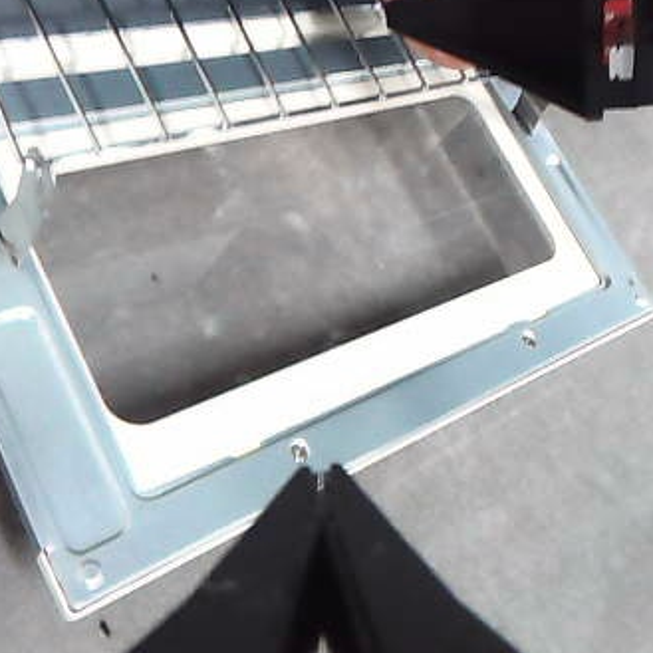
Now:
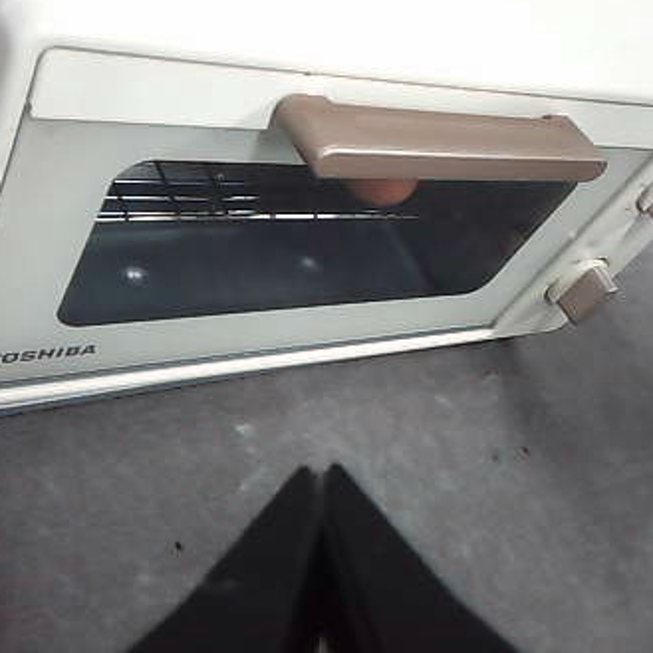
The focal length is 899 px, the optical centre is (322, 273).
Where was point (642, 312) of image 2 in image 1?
hidden
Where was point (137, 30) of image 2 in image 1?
out of view
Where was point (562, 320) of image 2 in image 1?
hidden
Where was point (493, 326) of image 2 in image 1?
hidden
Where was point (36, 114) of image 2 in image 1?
out of view
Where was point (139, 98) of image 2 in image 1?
out of view
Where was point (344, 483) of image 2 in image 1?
on the gripper
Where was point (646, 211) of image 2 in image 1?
out of view
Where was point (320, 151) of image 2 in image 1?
out of view
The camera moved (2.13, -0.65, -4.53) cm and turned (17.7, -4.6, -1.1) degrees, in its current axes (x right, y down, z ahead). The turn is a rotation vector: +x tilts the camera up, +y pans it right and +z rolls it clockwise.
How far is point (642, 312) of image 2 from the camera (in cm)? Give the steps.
Match in image 1: hidden, so can't triangulate
Estimated depth ≈ 65.2 cm
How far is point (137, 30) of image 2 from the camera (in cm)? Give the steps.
Match in image 1: out of view, so can't triangulate
Estimated depth ≈ 23.4 cm
